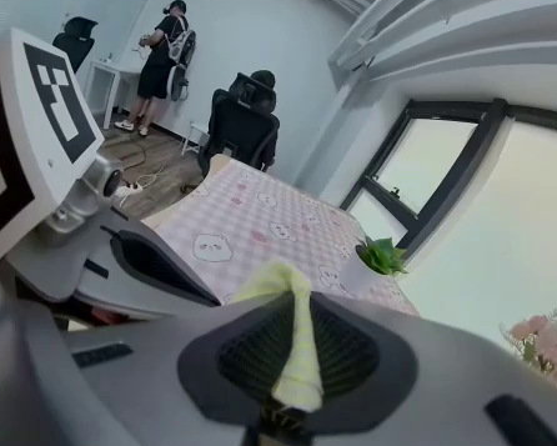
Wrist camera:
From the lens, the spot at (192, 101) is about 94 inches away.
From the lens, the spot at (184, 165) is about 89 inches away.
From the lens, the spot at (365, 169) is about 67 inches away.
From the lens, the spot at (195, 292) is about 5 inches away.
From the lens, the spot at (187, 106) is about 96 inches away.
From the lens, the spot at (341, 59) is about 69 inches away.
